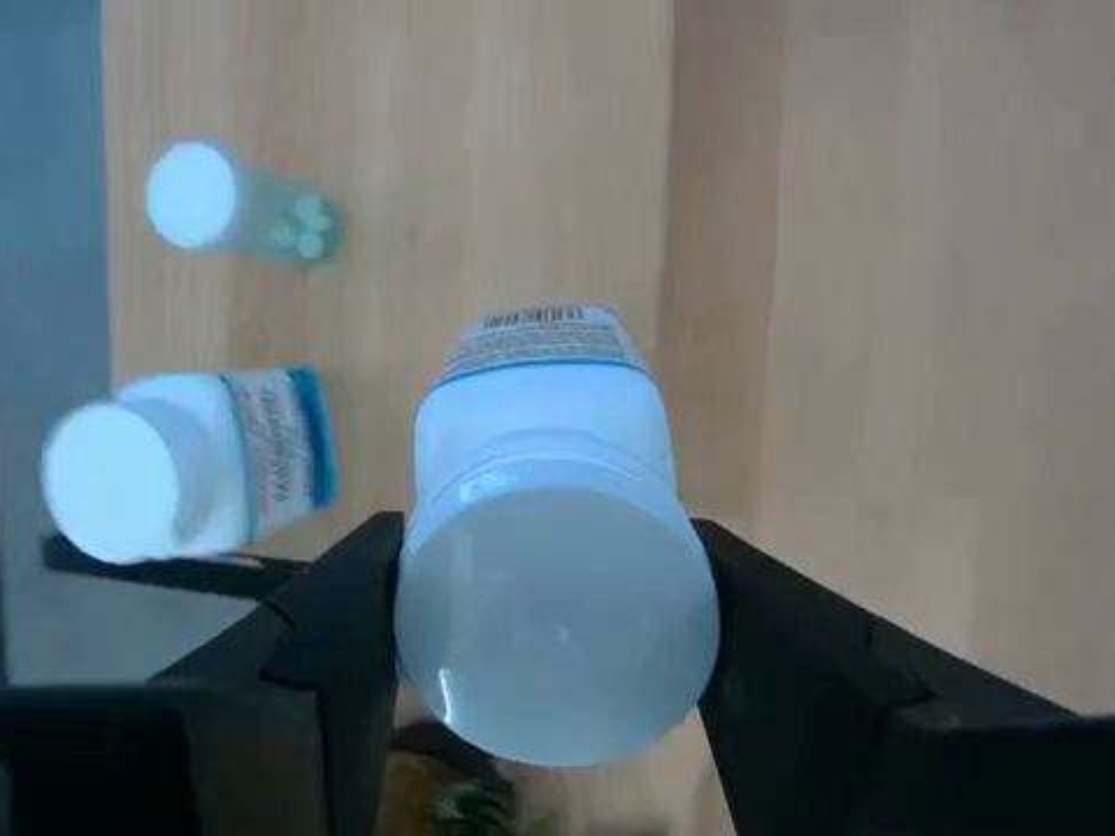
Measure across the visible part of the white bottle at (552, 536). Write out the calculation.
Actual size ~ 3.3 cm
Edges: (407, 536), (695, 536)
Size in pixels = 695 - 407 = 288 px
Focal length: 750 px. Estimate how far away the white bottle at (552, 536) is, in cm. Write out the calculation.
Depth = focal length * actual size / size in pixels = 750 * 3.3 / 288 = 8.6 cm
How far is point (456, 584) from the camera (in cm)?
8.6
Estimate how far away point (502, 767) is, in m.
0.41
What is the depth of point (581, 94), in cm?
21.8
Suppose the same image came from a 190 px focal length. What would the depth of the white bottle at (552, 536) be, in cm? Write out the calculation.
Depth = focal length * actual size / size in pixels = 190 * 3.3 / 288 = 2.2 cm
